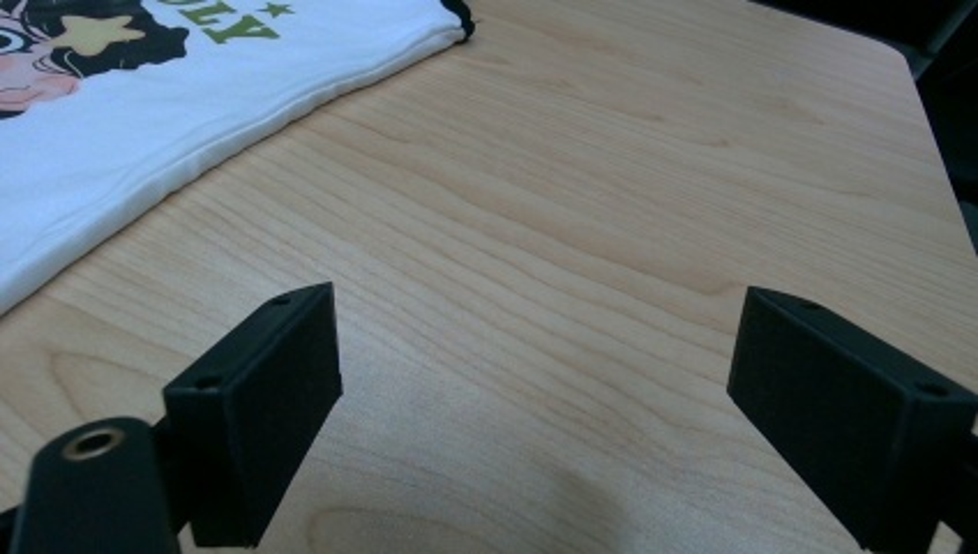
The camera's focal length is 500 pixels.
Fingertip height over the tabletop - 1.1 inches
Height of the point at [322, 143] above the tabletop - 0.0 inches
